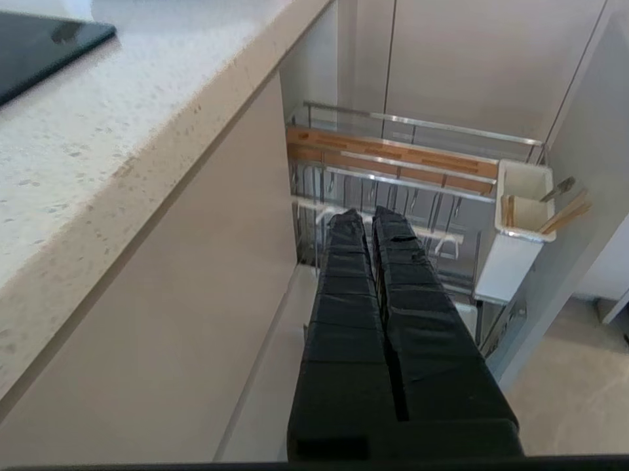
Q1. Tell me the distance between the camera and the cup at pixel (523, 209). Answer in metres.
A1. 0.592 metres, roughly.

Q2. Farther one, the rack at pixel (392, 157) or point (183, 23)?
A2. The rack at pixel (392, 157) is the more distant one.

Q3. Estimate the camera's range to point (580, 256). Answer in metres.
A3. The depth is 0.519 metres.

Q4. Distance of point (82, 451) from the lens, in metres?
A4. 0.252 metres.

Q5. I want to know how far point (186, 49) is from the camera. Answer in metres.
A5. About 0.310 metres from the camera.

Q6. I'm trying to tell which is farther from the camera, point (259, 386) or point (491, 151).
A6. Looks like point (491, 151).

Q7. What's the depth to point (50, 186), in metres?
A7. The depth is 0.202 metres.

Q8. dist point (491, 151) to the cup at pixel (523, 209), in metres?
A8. They're about 0.280 metres apart.

